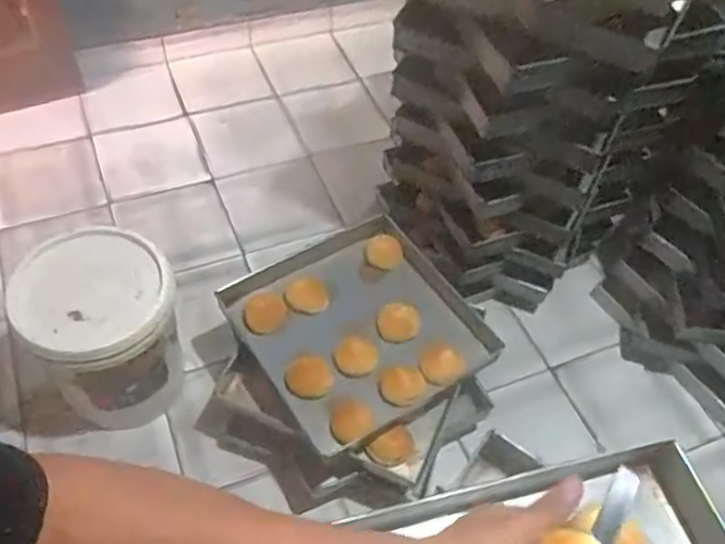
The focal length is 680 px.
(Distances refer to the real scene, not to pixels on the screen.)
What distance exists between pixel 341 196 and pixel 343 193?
0.041 ft

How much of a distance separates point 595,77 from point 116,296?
1007 millimetres

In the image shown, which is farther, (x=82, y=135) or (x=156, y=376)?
(x=82, y=135)

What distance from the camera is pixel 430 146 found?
5.133 ft

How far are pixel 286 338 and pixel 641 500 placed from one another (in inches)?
33.70

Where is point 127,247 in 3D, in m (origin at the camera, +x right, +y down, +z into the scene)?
(-0.483, -0.050, 1.387)

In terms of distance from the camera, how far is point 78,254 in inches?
55.29

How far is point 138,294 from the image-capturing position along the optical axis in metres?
1.310

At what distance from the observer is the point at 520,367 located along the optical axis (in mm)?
1694

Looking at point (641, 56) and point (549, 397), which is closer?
point (641, 56)

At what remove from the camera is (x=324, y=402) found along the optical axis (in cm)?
143.4

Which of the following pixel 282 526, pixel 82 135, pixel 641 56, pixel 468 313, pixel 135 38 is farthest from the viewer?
pixel 135 38

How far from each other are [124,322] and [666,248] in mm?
1259

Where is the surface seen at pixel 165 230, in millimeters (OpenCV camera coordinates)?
(-564, -118, 1937)

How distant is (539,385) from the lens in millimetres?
1706

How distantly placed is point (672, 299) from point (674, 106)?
1.548 ft

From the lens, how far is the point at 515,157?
141.2 cm

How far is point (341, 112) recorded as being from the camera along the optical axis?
2.401 m

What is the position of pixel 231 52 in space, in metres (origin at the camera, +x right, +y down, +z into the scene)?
(-0.472, -0.791, 2.449)

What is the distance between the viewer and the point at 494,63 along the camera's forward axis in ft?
4.316

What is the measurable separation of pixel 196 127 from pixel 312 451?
131.8 centimetres

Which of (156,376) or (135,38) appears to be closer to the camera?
(156,376)

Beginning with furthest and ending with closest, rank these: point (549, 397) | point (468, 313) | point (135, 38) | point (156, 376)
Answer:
point (135, 38), point (549, 397), point (468, 313), point (156, 376)
